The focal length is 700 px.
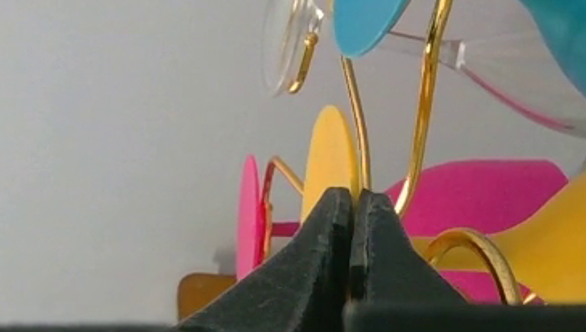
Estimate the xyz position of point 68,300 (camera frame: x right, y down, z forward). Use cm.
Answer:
(-20.8, 12.5, 70.0)

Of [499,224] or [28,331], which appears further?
[499,224]

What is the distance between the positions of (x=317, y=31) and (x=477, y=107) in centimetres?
29.1

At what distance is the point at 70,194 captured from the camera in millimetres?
590

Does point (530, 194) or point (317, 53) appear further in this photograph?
point (317, 53)

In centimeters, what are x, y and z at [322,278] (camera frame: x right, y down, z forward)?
(0.5, 1.6, 10.0)

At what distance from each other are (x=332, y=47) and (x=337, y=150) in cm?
33.4

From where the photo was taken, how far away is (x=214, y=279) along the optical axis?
2.196 ft

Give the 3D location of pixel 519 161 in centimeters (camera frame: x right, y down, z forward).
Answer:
(12.5, -0.2, 37.4)

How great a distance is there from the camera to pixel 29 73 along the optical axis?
1.624ft

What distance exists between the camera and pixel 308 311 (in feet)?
0.28

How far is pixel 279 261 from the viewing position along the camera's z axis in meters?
0.11

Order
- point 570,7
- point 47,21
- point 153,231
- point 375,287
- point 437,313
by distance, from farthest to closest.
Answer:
point 153,231 > point 47,21 > point 570,7 > point 375,287 > point 437,313

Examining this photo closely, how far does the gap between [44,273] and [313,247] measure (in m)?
0.60

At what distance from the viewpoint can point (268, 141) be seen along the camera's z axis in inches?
21.91

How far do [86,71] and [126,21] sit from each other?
0.05 m

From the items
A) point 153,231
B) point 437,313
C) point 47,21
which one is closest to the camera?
point 437,313

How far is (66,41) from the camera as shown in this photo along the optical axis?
1.567ft

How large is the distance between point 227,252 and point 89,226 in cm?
12.3

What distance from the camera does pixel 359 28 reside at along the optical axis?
0.21 m

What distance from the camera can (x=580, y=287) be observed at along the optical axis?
17.1cm

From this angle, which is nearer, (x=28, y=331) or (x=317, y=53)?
(x=28, y=331)

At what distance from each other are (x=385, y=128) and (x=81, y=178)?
0.24 metres
